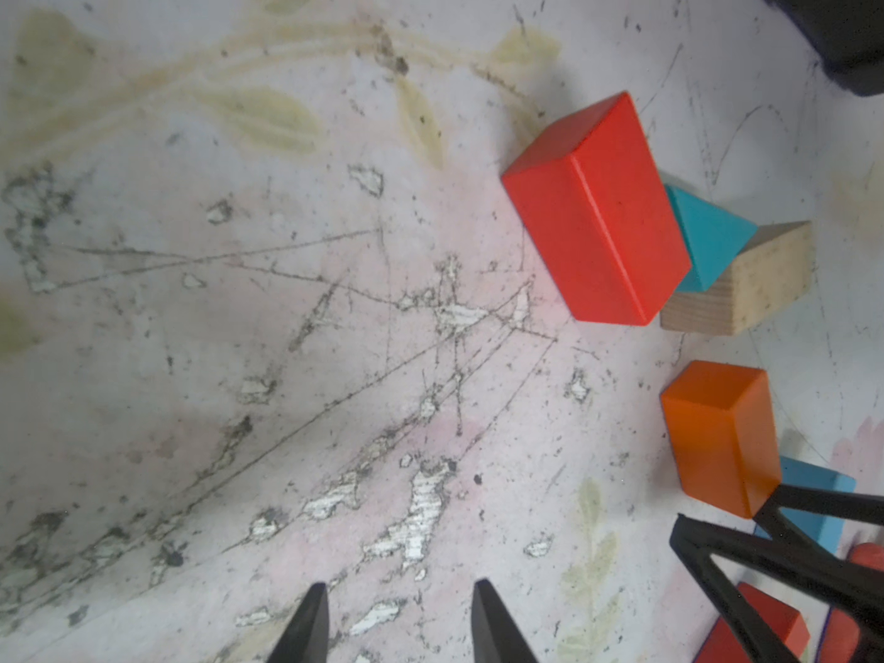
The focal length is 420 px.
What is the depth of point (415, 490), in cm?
14.1
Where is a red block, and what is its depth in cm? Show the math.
Location: (583, 181)
Endpoints: (558, 121), (643, 324)
Size in the image = sqrt((643 - 558)^2 + (324 - 121)^2) = 220 px
Actual size ≈ 6.6 cm
Depth = focal length * actual size / size in the image = 420 * 6.6 / 220 = 12.6 cm
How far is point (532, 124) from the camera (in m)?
0.141
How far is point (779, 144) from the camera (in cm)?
21.0
